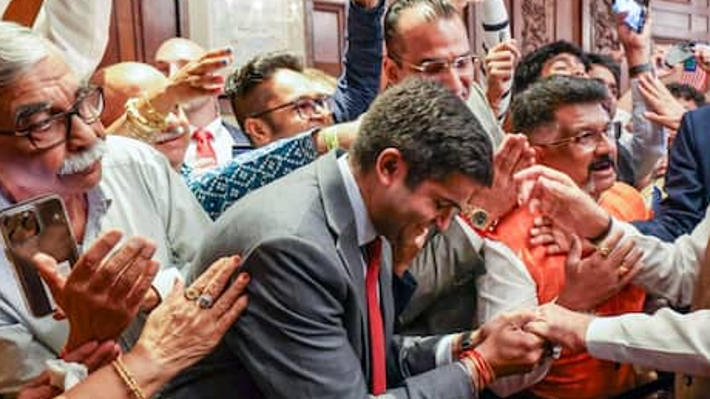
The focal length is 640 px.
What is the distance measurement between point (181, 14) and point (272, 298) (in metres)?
2.93

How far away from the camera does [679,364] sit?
1302 mm

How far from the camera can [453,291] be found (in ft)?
5.30

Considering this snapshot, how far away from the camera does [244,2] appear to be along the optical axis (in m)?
3.75

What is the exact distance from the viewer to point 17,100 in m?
1.09

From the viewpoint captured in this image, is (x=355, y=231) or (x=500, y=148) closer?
(x=355, y=231)

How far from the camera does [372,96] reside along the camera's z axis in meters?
2.26

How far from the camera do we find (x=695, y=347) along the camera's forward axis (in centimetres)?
127

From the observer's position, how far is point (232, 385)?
3.89 ft

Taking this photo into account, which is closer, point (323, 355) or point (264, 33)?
point (323, 355)

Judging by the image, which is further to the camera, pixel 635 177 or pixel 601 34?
pixel 601 34

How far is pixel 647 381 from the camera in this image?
5.35ft

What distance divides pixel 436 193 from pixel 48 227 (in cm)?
65

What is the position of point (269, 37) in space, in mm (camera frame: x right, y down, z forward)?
(-517, -978, 3835)

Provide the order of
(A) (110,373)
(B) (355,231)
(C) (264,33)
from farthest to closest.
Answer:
(C) (264,33)
(B) (355,231)
(A) (110,373)

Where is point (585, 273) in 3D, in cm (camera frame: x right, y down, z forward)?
(52, 17, 146)

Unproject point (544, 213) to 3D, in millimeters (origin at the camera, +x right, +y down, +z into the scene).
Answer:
(461, 33, 1574)

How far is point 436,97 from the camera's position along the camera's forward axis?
118cm

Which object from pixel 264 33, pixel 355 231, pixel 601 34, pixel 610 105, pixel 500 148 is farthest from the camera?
pixel 601 34

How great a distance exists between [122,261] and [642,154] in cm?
253

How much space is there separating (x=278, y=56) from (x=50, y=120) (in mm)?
1210

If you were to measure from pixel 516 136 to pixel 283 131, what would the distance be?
0.88 m

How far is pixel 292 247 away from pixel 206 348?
8.4 inches
